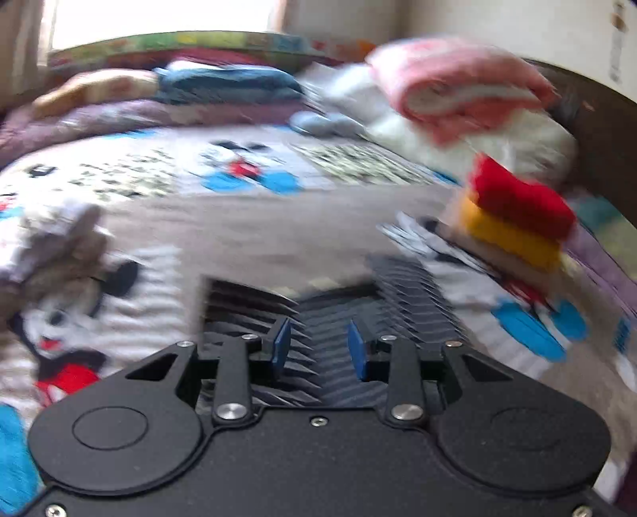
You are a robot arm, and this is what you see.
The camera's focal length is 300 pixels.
Kindly provide the distance between the plush cartoon-mouse blanket seen at (247, 238) and pixel (515, 206). Report lengths in centimeters. Reply in plain English.
=> They're about 39.2 cm apart.
Answer this for the image: pixel (444, 309) closer to the camera than the plush cartoon-mouse blanket seen at (247, 238)?
=> Yes
How much distance separates the camera from pixel (147, 253)? Report lengths in centimeters. Reply in plain English.
=> About 32.1 cm from the camera.
What distance separates pixel (308, 191) from the camera? Report lengths in centimeters. Reply in plain English.
=> 52.9 cm or so.
Which is closer: pixel (201, 55), pixel (383, 35)? Reply in plain English.
=> Pixel (201, 55) is closer.
